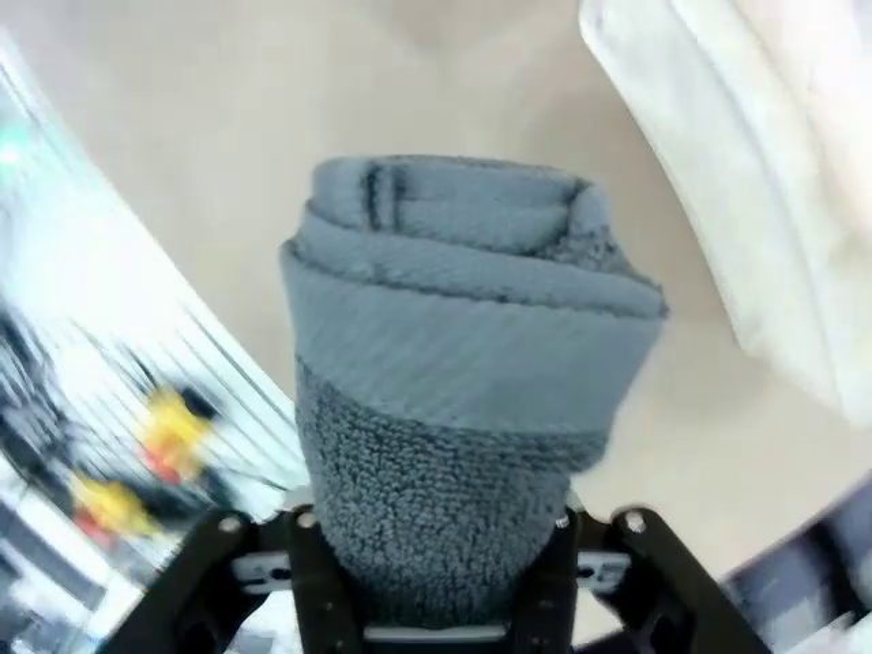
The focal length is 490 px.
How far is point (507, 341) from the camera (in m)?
0.073
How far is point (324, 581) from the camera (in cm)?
8.7
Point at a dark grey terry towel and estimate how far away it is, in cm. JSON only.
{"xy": [477, 320], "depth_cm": 7.2}
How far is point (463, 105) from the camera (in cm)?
27.9
